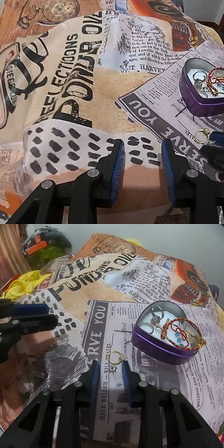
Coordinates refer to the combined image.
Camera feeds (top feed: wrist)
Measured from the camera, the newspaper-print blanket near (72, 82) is 18cm away.
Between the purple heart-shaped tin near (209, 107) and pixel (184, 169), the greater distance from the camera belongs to the purple heart-shaped tin near (209, 107).
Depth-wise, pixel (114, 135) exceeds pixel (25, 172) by 6cm.
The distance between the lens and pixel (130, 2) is 54cm.
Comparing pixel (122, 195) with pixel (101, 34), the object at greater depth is pixel (101, 34).
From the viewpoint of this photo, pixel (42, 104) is 18cm away.
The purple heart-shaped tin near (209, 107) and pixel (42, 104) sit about 21cm from each other.
